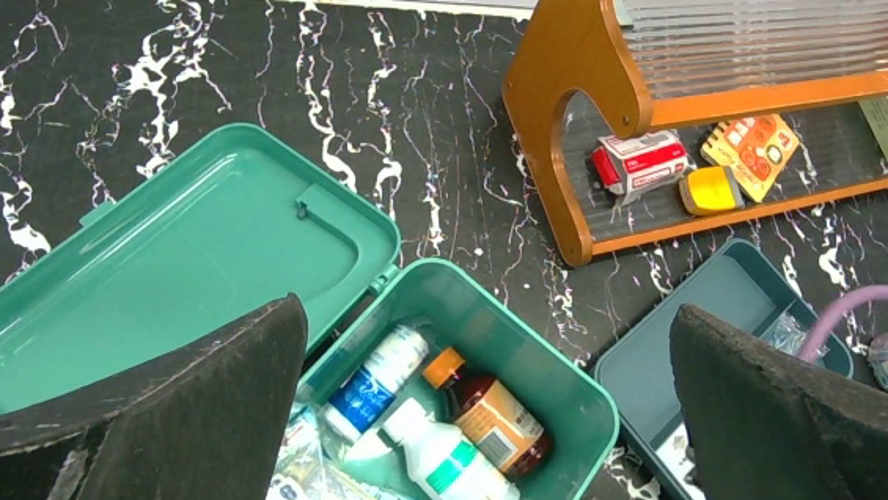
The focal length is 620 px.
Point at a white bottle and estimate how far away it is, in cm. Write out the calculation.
Pixel: (445, 463)
Opposite edges: (424, 492), (472, 444)
Span in pixels = √((472 − 424)² + (492 − 444)²) = 68 px
Actual span ≈ 4.2 cm
Distance = focal length × actual span / span in pixels = 620 × 4.2 / 68 = 38.3 cm
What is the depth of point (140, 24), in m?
0.514
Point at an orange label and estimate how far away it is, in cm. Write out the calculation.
Pixel: (497, 423)
Opposite edges: (476, 402), (525, 451)
Span in pixels = √((525 − 476)² + (451 − 402)²) = 69 px
Actual span ≈ 4.6 cm
Distance = focal length × actual span / span in pixels = 620 × 4.6 / 69 = 41.3 cm
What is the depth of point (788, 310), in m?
0.553
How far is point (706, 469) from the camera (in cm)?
12.2
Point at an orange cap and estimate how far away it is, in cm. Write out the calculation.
Pixel: (448, 360)
Opposite edges: (428, 381), (456, 353)
Span in pixels = √((456 − 428)² + (381 − 353)²) = 40 px
Actual span ≈ 2.7 cm
Distance = focal length × actual span / span in pixels = 620 × 2.7 / 40 = 41.9 cm
